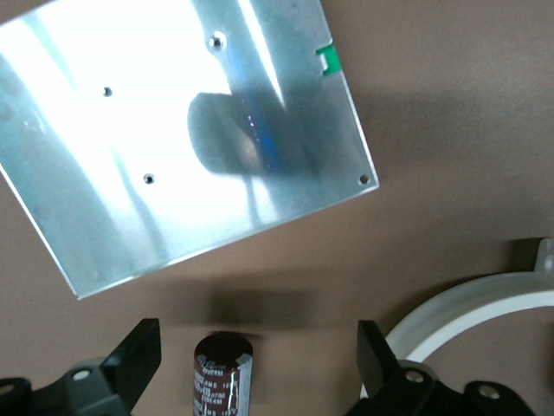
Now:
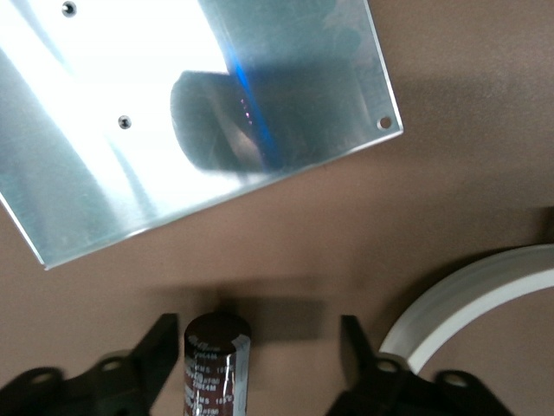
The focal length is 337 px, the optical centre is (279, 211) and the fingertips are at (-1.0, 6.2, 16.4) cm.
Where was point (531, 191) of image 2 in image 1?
[498, 227]
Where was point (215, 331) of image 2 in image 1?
[222, 351]
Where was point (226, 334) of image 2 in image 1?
[231, 353]
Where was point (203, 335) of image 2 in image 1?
[211, 355]
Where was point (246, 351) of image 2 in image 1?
[248, 368]
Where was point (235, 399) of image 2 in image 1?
[238, 411]
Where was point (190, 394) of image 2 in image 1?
[199, 407]
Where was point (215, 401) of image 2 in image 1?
[221, 413]
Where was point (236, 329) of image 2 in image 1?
[240, 349]
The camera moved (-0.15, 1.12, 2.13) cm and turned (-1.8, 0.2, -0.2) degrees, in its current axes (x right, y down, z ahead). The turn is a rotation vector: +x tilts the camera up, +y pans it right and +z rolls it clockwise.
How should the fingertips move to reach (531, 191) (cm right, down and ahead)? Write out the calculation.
Same point in image 1: (498, 227)
Lens distortion: small
Without the rotation = (498, 227) rotated by (1.8, -0.2, 0.2) degrees = (496, 217)
Parallax in x = 496 - 531 = -35 px
Pixels from centre = 496 - 279 = 217 px
Depth = (focal length · move right - pixels from centre · move ahead) / parallax = (337 · (-0.15) - 217 · 2.13) / (-35) = (-50.55 - 462.21) / (-35) = -512.76 / (-35) = 14.7 cm
Right of the camera = (x - centre x) · depth / focal length = (531 - 279) · 14.7 / 337 = 11.0 cm
Down from the camera = (y - centre y) · depth / focal length = (191 - 211) · 14.7 / 337 = -0.9 cm
Offset = (right, down, depth) - fingertips = (11.0, -0.9, 14.7) - (-1.0, 6.2, 16.4) = (12.0, -7.1, -1.7) cm
Would closing now pinch that exact spot? no
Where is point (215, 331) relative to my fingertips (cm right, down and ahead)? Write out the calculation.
Same point in image 1: (222, 351)
Lens distortion: small
Without the rotation = (222, 351) rotated by (1.8, -0.2, 0.2) degrees = (221, 339)
Parallax in y = 339 - 331 = 8 px, too small to triangulate
Depth ≈ 15.0 cm
Right of the camera = (x - centre x) · depth / focal length = (215 - 279) · 15.0 / 337 = -2.8 cm
Down from the camera = (y - centre y) · depth / focal length = (331 - 211) · 15.0 / 337 = 5.3 cm
Offset = (right, down, depth) - fingertips = (-2.8, 5.3, 15.0) - (-1.0, 6.2, 16.4) = (-1.8, -0.9, -1.4) cm
Would closing now pinch that exact spot? maybe
